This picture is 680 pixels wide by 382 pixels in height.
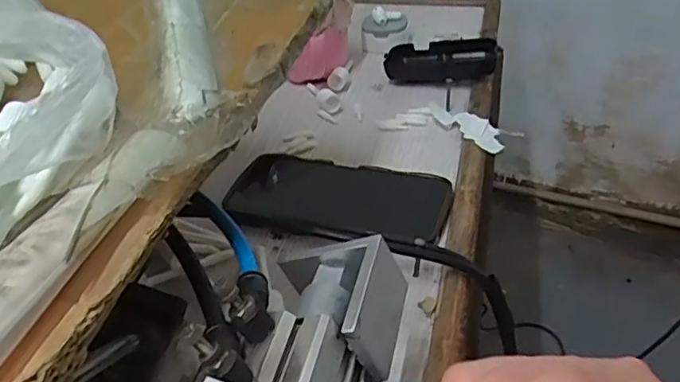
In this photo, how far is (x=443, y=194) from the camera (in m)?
0.457

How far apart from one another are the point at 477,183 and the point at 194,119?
10.31 inches

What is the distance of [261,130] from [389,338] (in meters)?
0.317

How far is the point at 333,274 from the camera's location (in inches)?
11.83

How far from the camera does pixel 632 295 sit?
1.362 m

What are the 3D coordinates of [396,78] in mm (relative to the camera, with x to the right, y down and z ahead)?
(59, -117, 626)

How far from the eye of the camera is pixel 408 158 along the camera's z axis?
20.44 inches

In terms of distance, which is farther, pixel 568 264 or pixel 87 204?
pixel 568 264

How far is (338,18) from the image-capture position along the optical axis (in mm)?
405

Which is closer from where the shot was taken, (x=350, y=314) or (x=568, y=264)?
(x=350, y=314)

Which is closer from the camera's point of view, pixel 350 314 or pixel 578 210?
pixel 350 314

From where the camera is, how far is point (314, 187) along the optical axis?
0.487 m

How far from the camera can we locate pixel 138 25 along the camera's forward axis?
38.1cm

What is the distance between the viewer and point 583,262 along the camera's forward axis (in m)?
1.439

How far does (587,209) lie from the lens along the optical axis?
4.912ft

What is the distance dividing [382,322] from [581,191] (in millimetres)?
1348

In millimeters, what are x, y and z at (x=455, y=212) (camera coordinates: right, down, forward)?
(86, 16, 445)

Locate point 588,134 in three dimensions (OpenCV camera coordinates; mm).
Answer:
(584, -132, 1412)

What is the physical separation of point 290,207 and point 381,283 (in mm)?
203

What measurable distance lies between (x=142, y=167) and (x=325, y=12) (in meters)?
0.199

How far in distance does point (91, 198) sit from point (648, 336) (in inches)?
53.65

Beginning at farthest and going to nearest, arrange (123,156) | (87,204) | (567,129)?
(567,129)
(123,156)
(87,204)

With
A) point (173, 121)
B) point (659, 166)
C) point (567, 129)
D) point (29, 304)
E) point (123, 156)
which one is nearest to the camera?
point (29, 304)
